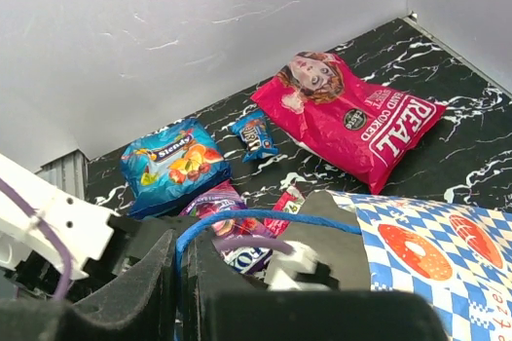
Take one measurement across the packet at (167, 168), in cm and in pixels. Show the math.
True span ≈ 16.0 cm
Opposite edges: (130, 184), (217, 149)
Span in the image = √((217 − 130)² + (184 − 149)²) = 94 px
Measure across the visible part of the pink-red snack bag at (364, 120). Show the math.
True span ≈ 21.7 cm
Opposite edges: (284, 67), (408, 150)
Span in the image = √((408 − 284)² + (150 − 67)²) = 149 px
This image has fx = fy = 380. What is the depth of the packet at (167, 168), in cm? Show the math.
Depth = focal length × true span ÷ span in the image = 380 × 16.0 ÷ 94 = 64.7 cm
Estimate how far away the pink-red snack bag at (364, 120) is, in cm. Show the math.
Depth = focal length × true span ÷ span in the image = 380 × 21.7 ÷ 149 = 55.3 cm
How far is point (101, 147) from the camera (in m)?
0.84
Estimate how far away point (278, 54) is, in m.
0.77
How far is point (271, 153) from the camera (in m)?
0.63
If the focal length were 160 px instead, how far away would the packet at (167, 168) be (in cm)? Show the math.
Depth = focal length × true span ÷ span in the image = 160 × 16.0 ÷ 94 = 27.2 cm
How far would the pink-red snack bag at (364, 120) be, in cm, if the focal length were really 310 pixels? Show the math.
Depth = focal length × true span ÷ span in the image = 310 × 21.7 ÷ 149 = 45.1 cm
